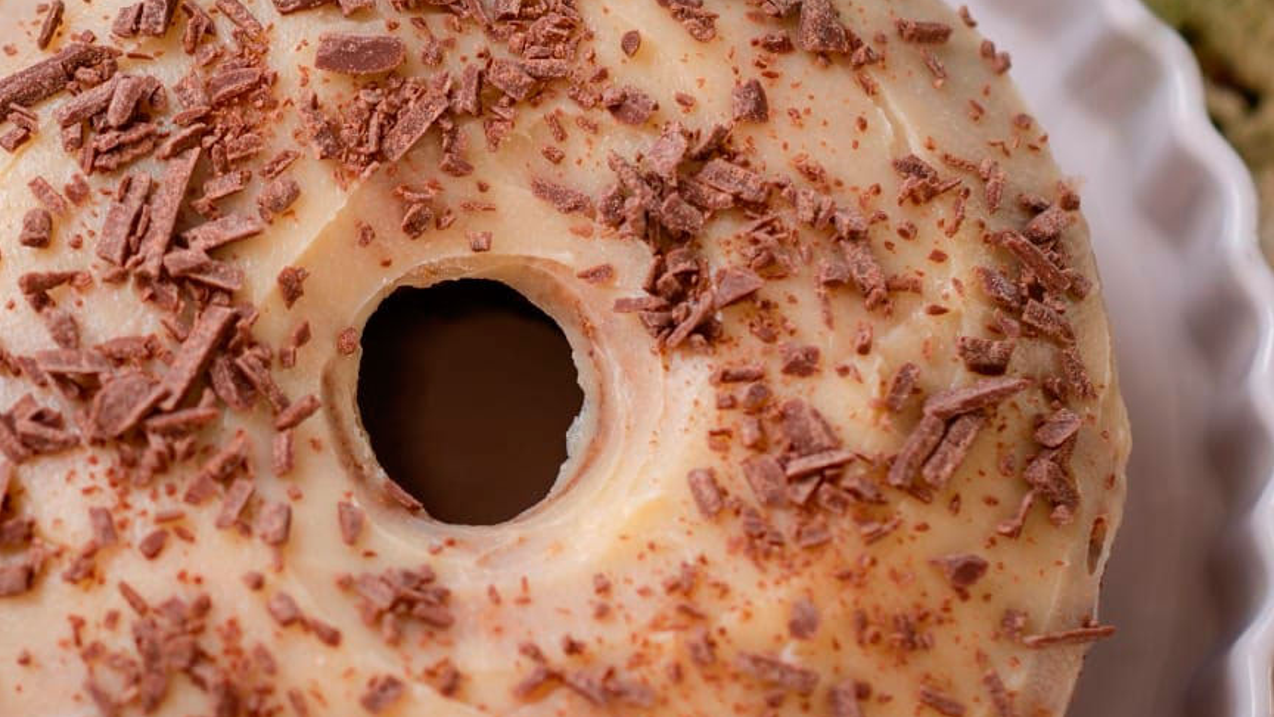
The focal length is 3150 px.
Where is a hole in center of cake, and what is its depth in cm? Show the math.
Position in the image: (468, 397)
Endpoints: (432, 285), (507, 520)
Size in pixels = sqrt((507 - 432)^2 + (520 - 285)^2) = 247 px
Actual size ≈ 4.2 cm
Distance from the camera = focal length * actual size / size in pixels = 3150 * 4.2 / 247 = 53.6 cm
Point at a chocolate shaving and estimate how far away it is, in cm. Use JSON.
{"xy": [11, 99], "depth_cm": 50.6}
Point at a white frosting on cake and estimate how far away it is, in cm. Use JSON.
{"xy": [558, 646], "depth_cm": 48.5}
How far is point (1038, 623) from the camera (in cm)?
49.7
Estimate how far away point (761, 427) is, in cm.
49.4
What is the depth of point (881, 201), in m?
0.507
